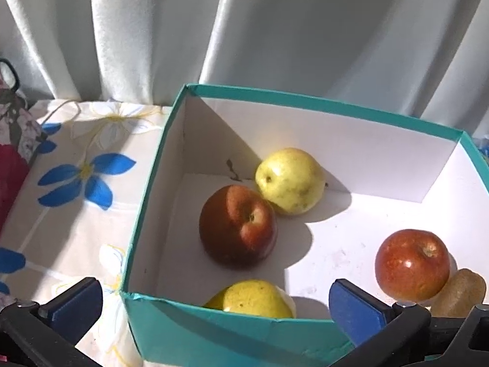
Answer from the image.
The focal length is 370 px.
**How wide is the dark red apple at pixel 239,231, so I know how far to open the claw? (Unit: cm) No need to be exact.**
Roughly 7 centimetres

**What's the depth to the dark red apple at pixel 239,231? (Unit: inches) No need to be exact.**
Roughly 11 inches

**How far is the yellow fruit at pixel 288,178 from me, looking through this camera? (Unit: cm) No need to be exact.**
Roughly 32 centimetres

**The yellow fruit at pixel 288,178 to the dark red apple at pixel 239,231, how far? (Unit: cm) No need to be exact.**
Roughly 7 centimetres

